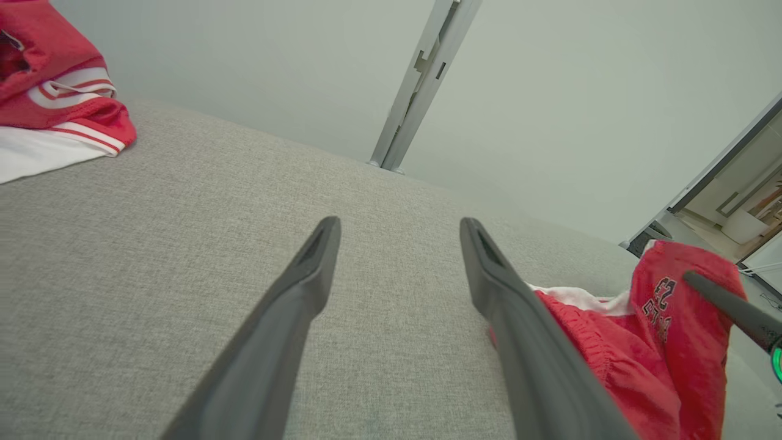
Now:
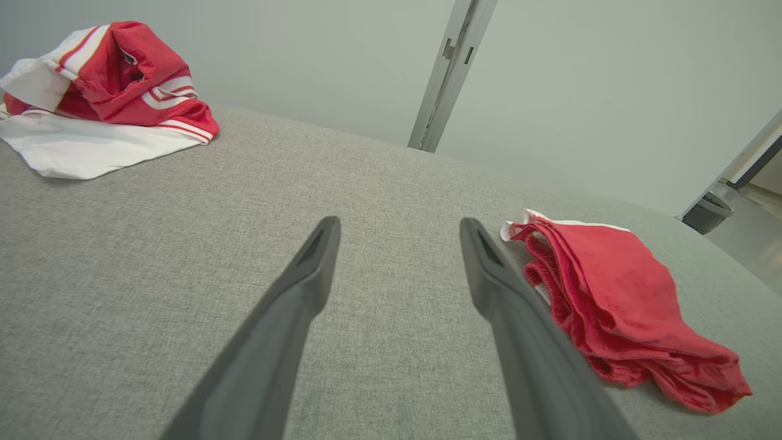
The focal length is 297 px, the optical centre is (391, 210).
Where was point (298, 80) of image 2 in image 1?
[254, 77]
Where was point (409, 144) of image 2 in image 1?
[371, 160]
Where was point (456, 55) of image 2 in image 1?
[427, 69]
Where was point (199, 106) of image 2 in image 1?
[111, 107]
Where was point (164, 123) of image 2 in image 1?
[58, 127]
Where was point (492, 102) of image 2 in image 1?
[460, 121]
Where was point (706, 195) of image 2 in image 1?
[652, 223]
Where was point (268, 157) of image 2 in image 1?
[195, 176]
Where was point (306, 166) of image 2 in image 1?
[243, 190]
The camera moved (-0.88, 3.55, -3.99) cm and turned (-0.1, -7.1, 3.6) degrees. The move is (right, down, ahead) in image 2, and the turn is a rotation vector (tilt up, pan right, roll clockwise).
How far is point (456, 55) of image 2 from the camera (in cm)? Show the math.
Same point in image 1: (427, 69)
Lens distortion: small
With the camera's turn undone = (427, 69) rotated by (0.1, 7.1, -3.6) degrees = (456, 62)
Disparity in y = 62 - 55 = 7 px, too small to triangulate
Depth by eye: about 64.8 cm
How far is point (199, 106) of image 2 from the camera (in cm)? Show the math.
Same point in image 1: (111, 107)
Lens distortion: too large to triangulate
Depth by eye: about 31.1 cm
